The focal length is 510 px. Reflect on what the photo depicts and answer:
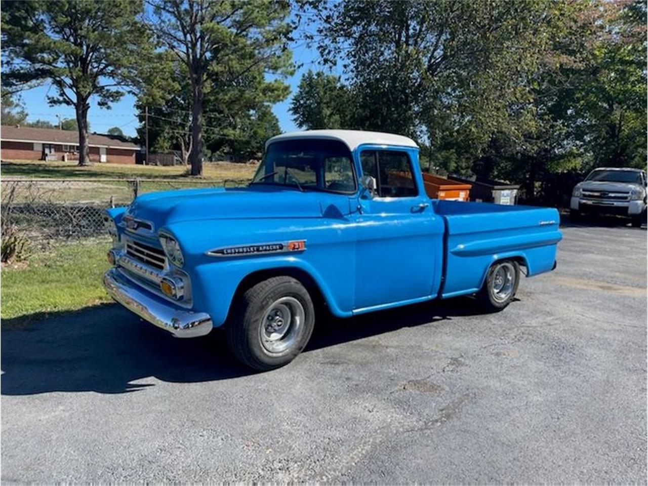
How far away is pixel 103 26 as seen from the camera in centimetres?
3359

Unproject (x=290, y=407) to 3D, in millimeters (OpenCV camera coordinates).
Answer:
(-245, 1194, 3707)

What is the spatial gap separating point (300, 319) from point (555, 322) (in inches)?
130

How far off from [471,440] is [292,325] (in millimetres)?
1730

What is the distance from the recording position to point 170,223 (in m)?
3.91

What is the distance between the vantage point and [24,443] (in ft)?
10.3

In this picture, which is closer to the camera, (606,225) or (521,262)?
(521,262)

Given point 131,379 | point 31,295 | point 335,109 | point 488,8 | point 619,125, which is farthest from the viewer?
point 619,125

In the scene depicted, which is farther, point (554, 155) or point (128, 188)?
point (554, 155)

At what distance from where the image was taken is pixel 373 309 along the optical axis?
16.0 feet

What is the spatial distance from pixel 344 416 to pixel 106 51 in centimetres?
3746

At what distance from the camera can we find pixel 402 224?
4934 mm

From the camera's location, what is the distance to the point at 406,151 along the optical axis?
5.38m

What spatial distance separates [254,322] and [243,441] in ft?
3.30

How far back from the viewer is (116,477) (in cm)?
284

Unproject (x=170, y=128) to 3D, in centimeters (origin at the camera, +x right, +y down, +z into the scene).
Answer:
(-2067, -1548, 6888)

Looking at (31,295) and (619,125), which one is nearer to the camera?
(31,295)

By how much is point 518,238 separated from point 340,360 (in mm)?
2830

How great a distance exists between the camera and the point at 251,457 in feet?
10.1

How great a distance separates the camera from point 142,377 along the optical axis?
411cm

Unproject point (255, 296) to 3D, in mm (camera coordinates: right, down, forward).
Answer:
(-539, 420, 4012)

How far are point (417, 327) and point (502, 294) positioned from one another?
1420mm

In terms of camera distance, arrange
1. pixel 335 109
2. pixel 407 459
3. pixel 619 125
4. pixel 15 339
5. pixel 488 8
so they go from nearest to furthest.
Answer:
pixel 407 459 → pixel 15 339 → pixel 488 8 → pixel 335 109 → pixel 619 125
